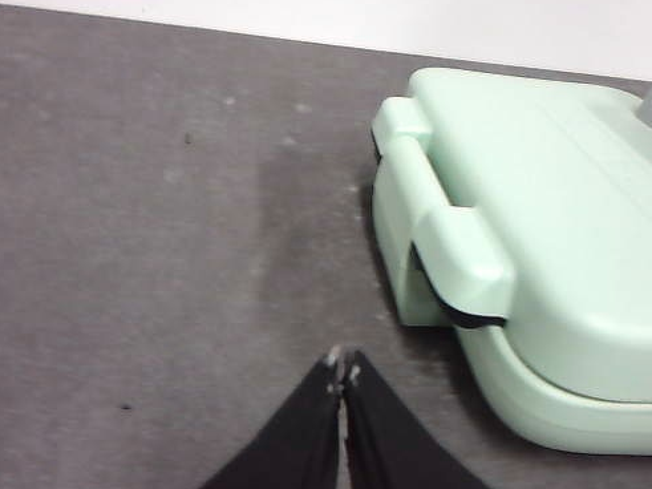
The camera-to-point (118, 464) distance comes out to 22.9 centimetres.
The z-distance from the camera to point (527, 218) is 24.4 centimetres.
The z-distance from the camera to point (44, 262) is 31.3 centimetres.
